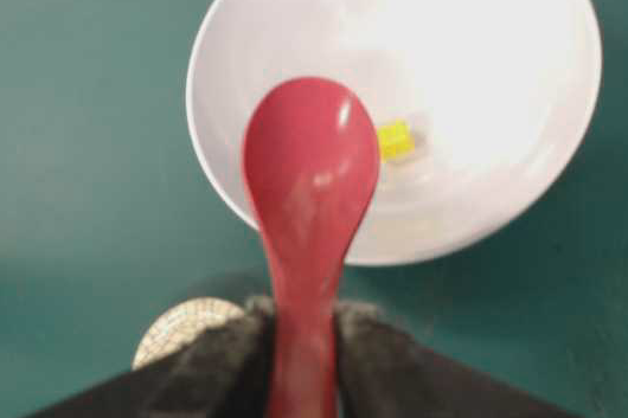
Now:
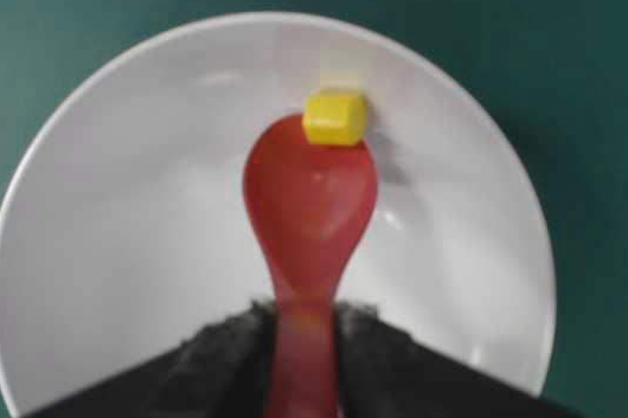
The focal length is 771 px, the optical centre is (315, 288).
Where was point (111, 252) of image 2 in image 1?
[260, 88]
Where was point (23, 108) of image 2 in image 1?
[188, 38]
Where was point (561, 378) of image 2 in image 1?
[621, 172]
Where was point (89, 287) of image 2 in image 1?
[245, 106]
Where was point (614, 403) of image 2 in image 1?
out of view
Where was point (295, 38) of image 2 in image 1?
out of view
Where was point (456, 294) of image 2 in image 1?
[524, 87]
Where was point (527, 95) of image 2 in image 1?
out of view
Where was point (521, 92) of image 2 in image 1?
out of view
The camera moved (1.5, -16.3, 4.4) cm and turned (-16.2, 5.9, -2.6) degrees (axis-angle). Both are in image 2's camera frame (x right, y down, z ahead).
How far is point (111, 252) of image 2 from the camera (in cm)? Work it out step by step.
Match in image 1: (260, 88)
Lens distortion: small
Without the rotation = (260, 88) rotated by (16.2, -5.9, 2.6) degrees = (182, -180)
Disparity in y = -180 - 252 = -432 px
Pixels from centre = -180 - 288 = -468 px
Depth = (focal length · move down - pixels from centre · move ahead) / disparity = (771 · (-16.3) - (-468) · 4.4) / (-432) = (-12567.3 - (-2059.2)) / (-432) = -10508.1 / (-432) = 24.3 cm
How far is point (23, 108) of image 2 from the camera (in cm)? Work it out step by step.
Match in image 1: (188, 38)
Lens distortion: small
Without the rotation = (188, 38) rotated by (16.2, -5.9, 2.6) degrees = (97, -255)
Disparity in y = -255 - 108 = -363 px
Pixels from centre = -255 - 288 = -543 px
Depth = (focal length · move down - pixels from centre · move ahead) / disparity = (771 · (-16.3) - (-543) · 4.4) / (-363) = (-12567.3 - (-2389.2)) / (-363) = -10178.1 / (-363) = 28.0 cm
